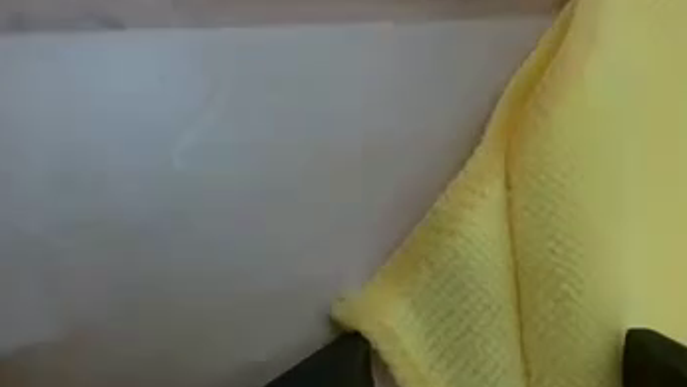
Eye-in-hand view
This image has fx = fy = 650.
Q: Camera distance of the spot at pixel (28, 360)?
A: 91 millimetres
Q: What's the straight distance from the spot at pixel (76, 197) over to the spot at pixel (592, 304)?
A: 83 millimetres
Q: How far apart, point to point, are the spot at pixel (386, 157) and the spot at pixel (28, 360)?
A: 60 millimetres
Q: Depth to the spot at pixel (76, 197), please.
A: 95 millimetres
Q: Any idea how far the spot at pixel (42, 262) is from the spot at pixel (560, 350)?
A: 80 millimetres
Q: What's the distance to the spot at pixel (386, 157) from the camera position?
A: 111 millimetres
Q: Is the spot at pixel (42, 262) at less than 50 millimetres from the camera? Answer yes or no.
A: no
